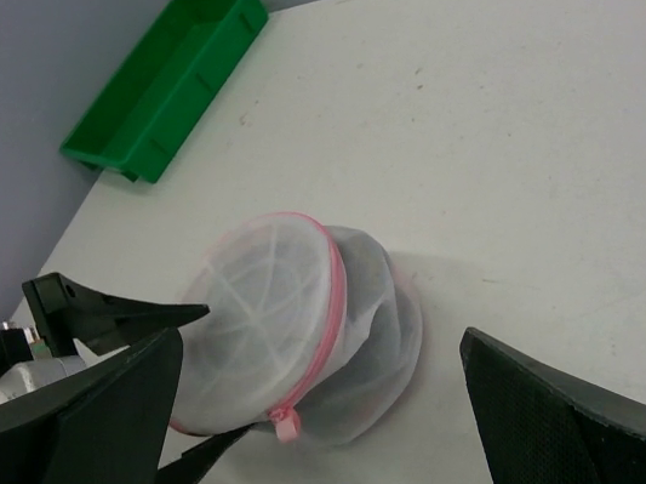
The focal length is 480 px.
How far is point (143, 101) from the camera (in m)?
0.863
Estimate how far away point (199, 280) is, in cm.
36.6
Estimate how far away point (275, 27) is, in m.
0.746
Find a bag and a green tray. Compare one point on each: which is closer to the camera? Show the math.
Bag: at (306, 346), depth: about 27.9 cm
Green tray: at (123, 119), depth: about 85.9 cm
Comparison: 27.9 < 85.9
Answer: bag
